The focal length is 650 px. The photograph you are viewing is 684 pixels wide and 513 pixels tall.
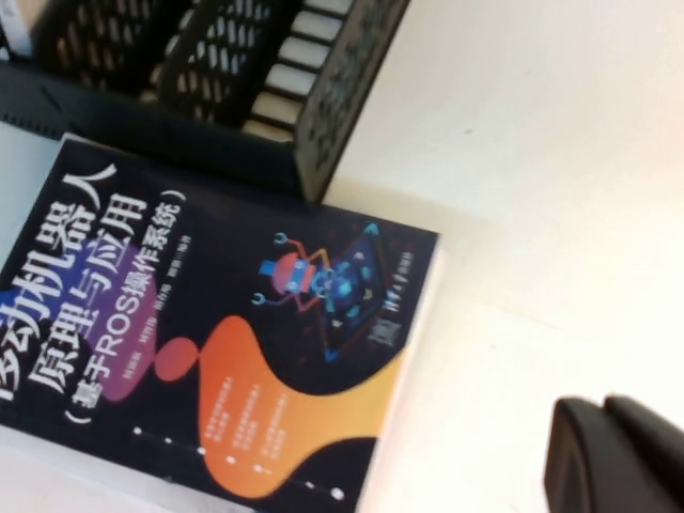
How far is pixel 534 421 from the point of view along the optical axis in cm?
38.6

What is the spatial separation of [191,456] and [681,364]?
11.40 inches

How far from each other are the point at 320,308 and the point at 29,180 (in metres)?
0.25

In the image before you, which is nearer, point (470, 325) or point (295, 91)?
point (470, 325)

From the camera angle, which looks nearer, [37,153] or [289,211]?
[289,211]

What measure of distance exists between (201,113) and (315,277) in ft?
0.48

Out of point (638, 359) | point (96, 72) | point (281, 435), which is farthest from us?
point (96, 72)

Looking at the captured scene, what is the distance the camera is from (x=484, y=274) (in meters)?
0.42

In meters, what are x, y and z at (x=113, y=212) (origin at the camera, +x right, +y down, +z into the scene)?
(-0.136, -0.035, 0.392)

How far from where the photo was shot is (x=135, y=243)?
38.5cm

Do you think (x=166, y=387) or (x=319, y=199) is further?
(x=319, y=199)

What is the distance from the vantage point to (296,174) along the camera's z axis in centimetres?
36.4

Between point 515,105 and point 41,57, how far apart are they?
313 millimetres

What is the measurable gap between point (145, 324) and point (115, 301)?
0.02m

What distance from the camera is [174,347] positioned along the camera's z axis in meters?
0.36

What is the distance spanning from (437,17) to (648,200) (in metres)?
0.20

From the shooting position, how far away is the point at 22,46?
1.303ft

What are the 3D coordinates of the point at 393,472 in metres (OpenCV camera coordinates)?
(0.032, 0.119, 0.382)

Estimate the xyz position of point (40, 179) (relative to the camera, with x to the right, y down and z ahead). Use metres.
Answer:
(-0.213, -0.066, 0.466)

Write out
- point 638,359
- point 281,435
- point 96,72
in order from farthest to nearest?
point 96,72 → point 638,359 → point 281,435

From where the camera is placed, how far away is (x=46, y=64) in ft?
1.35

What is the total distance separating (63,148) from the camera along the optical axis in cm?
40.6

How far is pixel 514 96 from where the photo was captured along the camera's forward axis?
0.46 m
